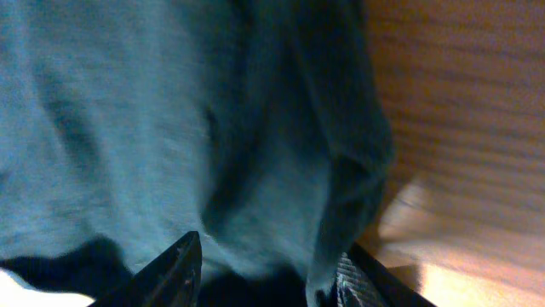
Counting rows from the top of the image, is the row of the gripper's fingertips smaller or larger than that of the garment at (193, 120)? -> larger
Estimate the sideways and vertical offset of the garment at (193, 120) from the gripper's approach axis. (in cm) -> 2.2 centimetres to the left; 4.6 centimetres up
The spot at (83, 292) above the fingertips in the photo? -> no
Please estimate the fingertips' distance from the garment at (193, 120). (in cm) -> roughly 5.1 centimetres
